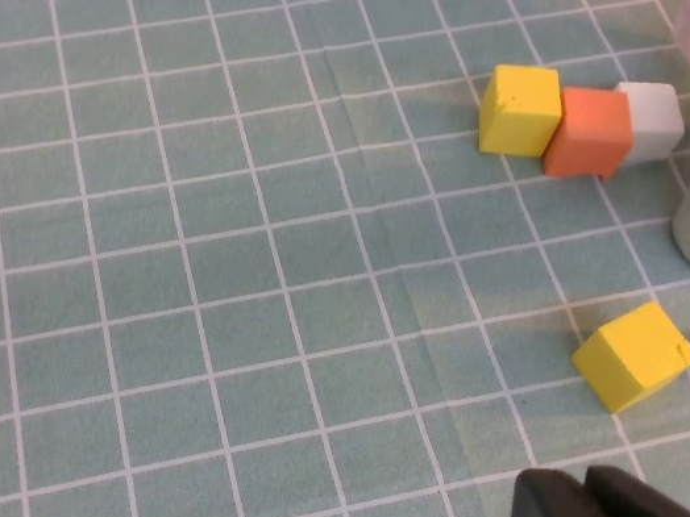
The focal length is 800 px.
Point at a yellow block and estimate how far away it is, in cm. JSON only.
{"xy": [634, 357], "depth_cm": 37.6}
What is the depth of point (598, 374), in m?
0.395
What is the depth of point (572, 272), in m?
0.437
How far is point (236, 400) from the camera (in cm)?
39.9
